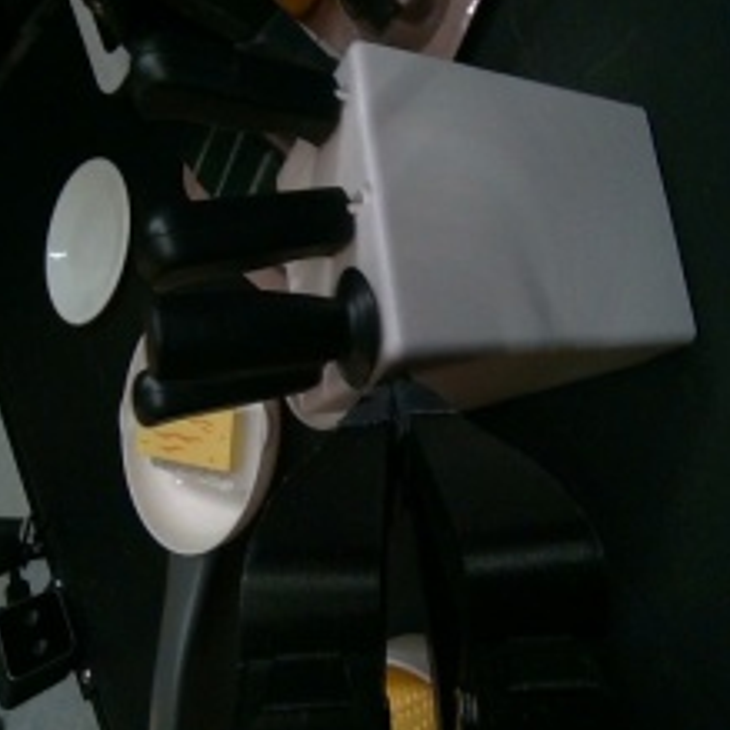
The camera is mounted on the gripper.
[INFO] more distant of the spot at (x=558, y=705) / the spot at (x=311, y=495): the spot at (x=311, y=495)
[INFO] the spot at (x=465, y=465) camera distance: 95 millimeters
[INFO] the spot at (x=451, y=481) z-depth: 91 millimeters
